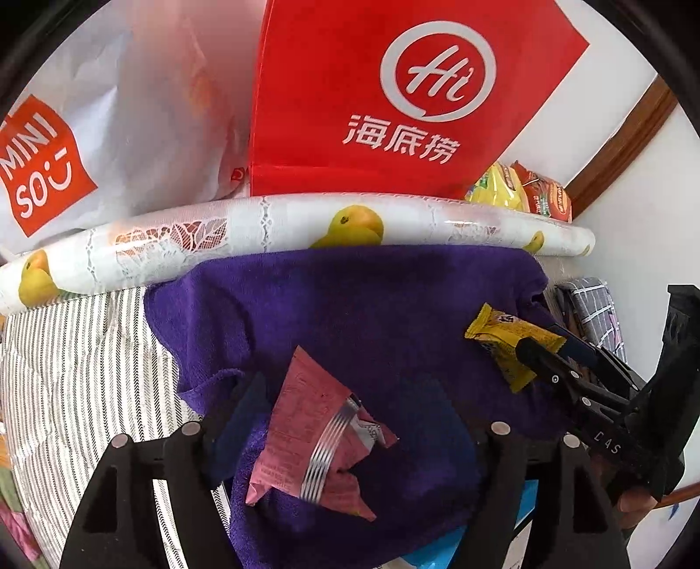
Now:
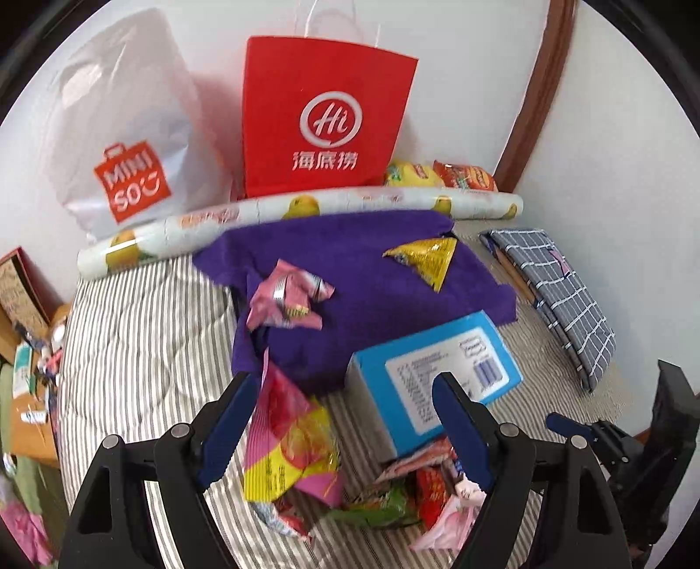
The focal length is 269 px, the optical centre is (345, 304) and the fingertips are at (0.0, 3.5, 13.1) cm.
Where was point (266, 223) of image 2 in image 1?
[278, 252]
